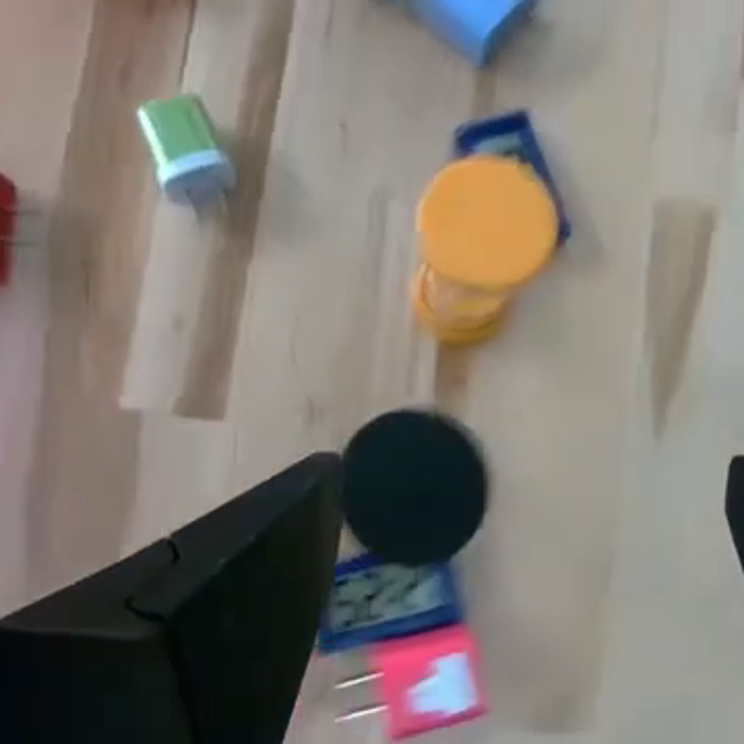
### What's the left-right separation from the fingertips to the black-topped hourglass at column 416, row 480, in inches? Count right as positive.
-1.0

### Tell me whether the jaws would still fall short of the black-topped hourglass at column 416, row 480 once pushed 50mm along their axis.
yes

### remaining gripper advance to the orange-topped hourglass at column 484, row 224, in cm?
11.7

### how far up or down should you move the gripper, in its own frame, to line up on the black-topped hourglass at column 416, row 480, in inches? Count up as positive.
-1.6

